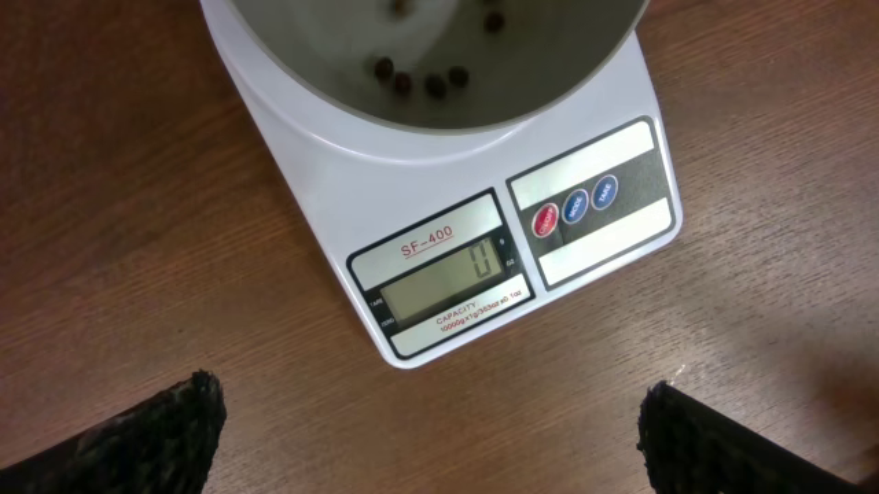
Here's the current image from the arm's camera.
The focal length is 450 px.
What's the along-axis gap between the gripper tips and the scale at (453, 261)?
A) 99 millimeters
B) 145 millimeters
Answer: A
how far sideways is the scale at (453, 261) from the tool tip
Answer: 6 millimeters right
